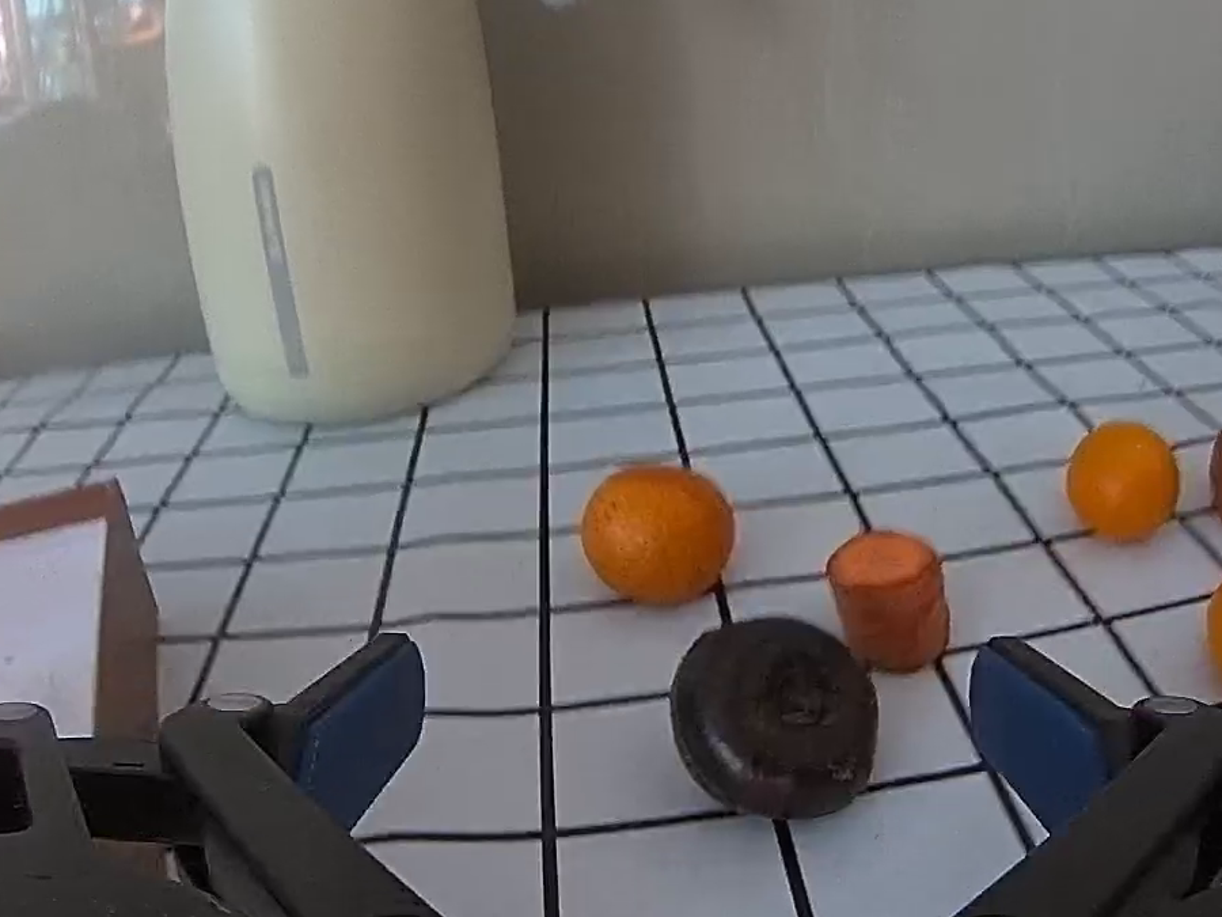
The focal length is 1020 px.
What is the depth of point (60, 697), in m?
0.227
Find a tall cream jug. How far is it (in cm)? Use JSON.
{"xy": [333, 127], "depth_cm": 33.6}
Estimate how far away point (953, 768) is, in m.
0.203
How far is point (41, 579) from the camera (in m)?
0.242
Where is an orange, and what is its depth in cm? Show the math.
Position in the image: (657, 531)
Edge pixels: (580, 535), (735, 535)
Span in pixels = 735 − 580 = 155 px
Actual span ≈ 4.0 cm
Distance from the camera = focal length × actual span ÷ span in pixels = 1020 × 4.0 ÷ 155 = 26.3 cm
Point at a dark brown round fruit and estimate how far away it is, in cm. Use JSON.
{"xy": [770, 709], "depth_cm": 19.0}
